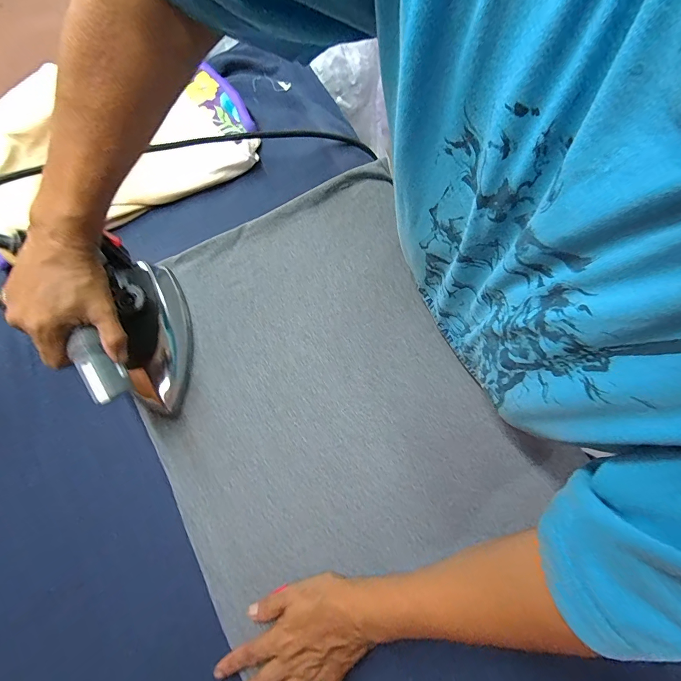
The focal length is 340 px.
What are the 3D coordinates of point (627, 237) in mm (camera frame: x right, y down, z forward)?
(128, -46, 150)

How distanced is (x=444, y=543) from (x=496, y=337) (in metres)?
0.228

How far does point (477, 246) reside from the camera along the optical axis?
0.240m

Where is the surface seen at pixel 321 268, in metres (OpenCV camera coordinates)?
(-0.025, -0.095, 0.441)

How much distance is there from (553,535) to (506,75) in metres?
0.280

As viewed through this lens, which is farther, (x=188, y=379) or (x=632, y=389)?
(x=188, y=379)

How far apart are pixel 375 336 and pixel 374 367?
39 millimetres

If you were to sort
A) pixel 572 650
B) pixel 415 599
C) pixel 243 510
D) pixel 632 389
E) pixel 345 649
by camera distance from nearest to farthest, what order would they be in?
pixel 632 389
pixel 572 650
pixel 415 599
pixel 345 649
pixel 243 510

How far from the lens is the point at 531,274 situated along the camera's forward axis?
0.694 feet

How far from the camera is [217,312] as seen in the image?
432mm

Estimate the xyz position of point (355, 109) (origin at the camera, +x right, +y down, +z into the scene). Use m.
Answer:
(0.030, -0.468, 0.684)

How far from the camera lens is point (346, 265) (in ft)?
1.447

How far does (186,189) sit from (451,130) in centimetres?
39.4

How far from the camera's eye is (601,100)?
13.6cm

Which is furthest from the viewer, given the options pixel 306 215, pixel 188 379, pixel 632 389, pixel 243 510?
pixel 306 215

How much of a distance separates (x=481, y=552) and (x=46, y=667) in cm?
48.8

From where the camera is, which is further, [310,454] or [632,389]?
[310,454]

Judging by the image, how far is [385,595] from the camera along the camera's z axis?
11.30 inches

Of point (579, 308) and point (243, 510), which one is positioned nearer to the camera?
point (579, 308)

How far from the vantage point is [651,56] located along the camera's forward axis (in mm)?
118

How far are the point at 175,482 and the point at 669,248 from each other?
0.436 m

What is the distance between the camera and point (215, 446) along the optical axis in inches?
15.06

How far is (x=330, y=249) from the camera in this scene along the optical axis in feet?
1.469
